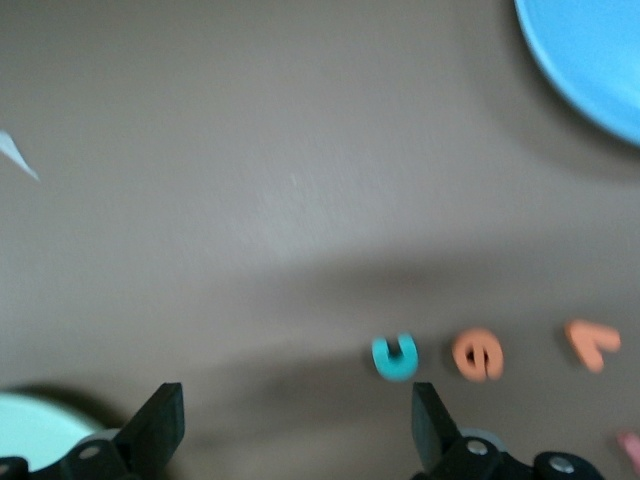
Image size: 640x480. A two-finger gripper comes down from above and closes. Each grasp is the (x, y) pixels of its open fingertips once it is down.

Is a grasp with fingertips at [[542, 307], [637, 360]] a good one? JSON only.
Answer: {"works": true}

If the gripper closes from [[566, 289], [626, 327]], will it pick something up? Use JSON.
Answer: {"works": false, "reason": "slips"}

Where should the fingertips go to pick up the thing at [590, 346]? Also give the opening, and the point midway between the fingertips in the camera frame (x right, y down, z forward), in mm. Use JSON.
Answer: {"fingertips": [[555, 320], [615, 358]], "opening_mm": 38, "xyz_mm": [144, 52, 210]}

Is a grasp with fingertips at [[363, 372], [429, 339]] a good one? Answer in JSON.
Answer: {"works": true}

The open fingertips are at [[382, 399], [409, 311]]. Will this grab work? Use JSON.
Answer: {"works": false, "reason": "slips"}

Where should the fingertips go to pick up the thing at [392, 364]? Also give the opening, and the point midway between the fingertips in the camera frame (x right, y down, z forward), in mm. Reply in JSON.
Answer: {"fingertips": [[358, 358], [430, 352]], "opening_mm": 41, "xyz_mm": [40, 63, 219]}

